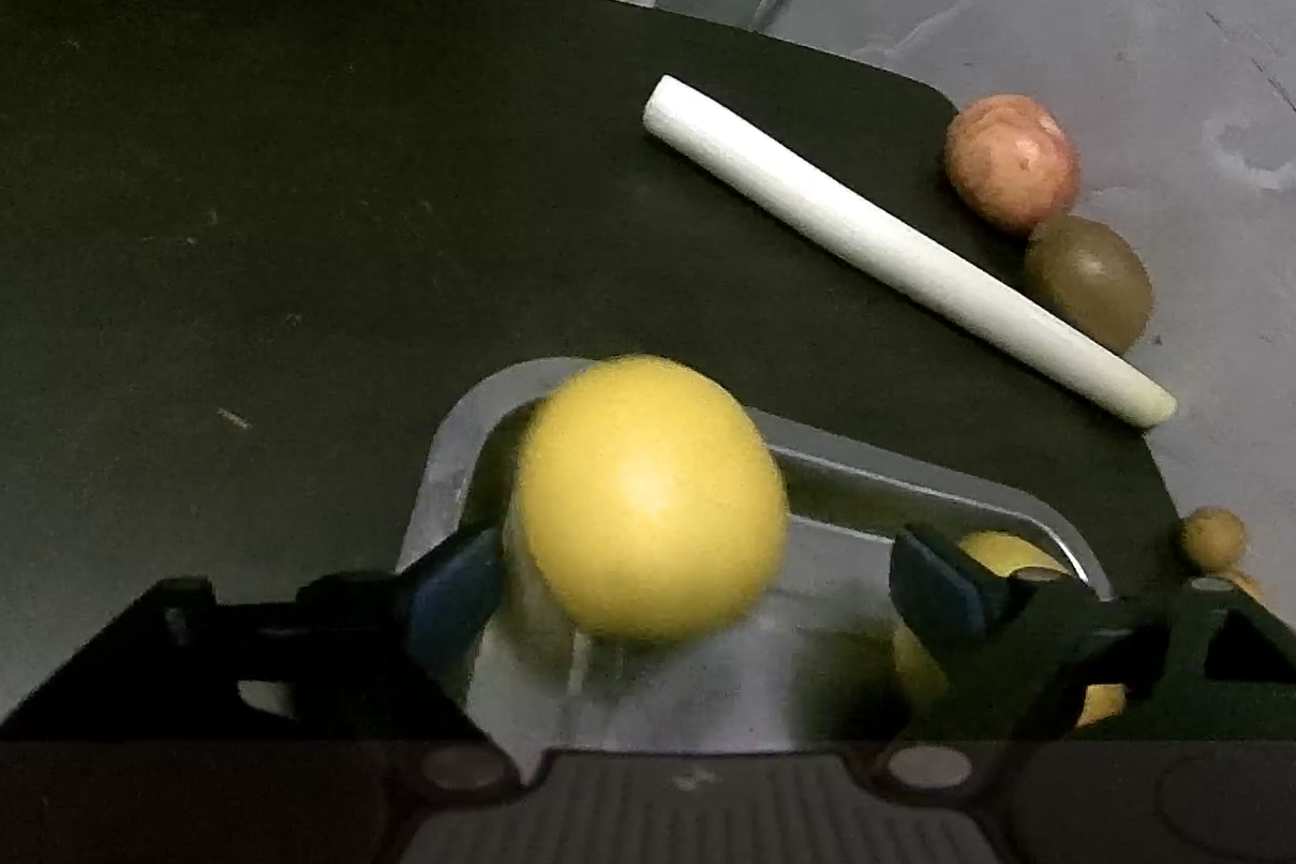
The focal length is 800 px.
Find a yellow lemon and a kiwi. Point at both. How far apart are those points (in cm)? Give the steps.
Yellow lemon: pixel (653, 496), depth ~ 14.1 cm
Kiwi: pixel (1089, 282), depth ~ 30.4 cm
Gap in the image plane ~ 18.0 cm
Depth gap = 30.4 - 14.1 = 16.3 cm
Distance = sqrt(gap in the image plane**2 + depth gap**2) = sqrt(18.0**2 + 16.3**2) = 24.3 cm
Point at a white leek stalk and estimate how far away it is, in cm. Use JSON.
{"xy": [905, 250], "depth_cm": 28.6}
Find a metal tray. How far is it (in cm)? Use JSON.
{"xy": [460, 448], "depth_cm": 17.9}
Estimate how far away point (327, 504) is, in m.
0.172
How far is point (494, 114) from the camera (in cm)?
27.1
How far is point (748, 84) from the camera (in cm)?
35.2
